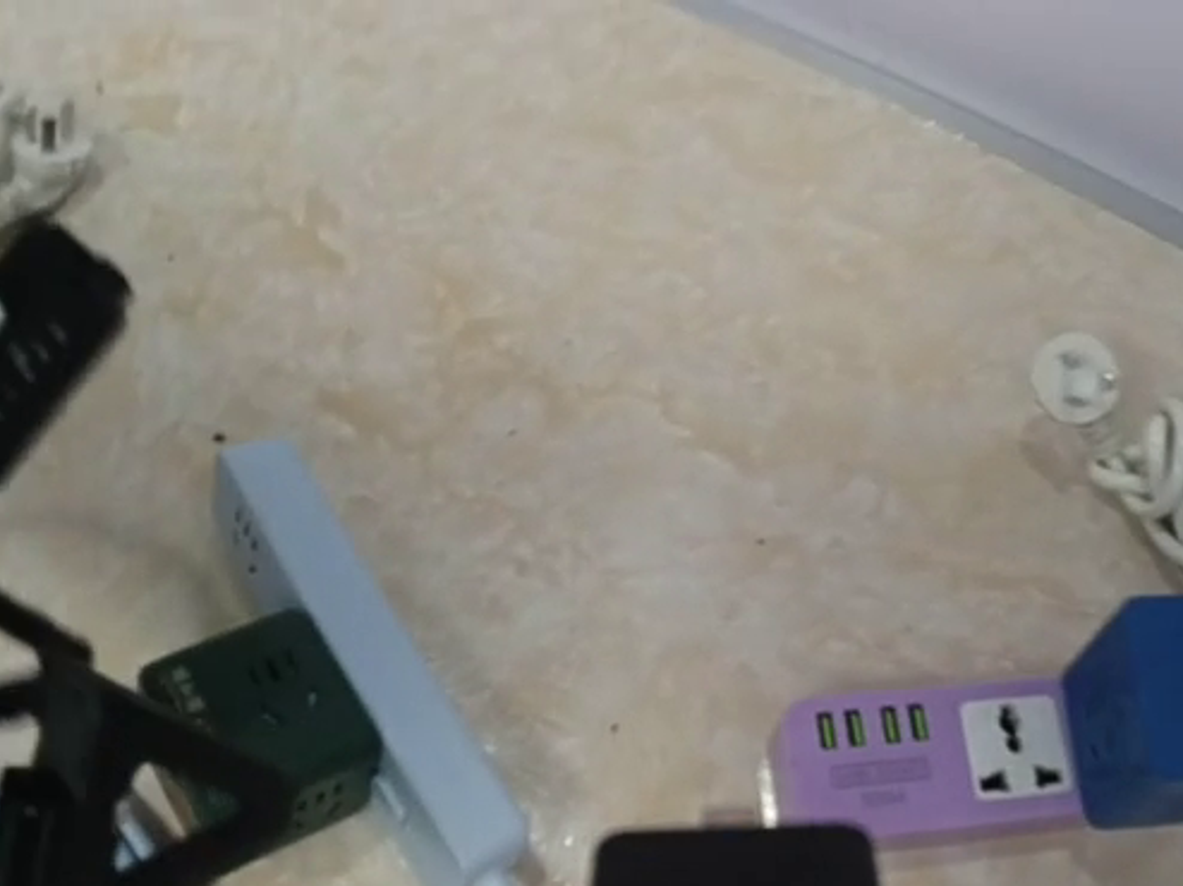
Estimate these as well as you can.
Q1. Moving the grey power strip only sideways to close the gap with the adapter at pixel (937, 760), does it go left or right?
(A) left
(B) right
A1. (B)

Q2. Taking x as the pixel column, increasing rightward, which object would argmax over x return: the grey power strip or the adapter?
(A) the adapter
(B) the grey power strip
A2. (A)

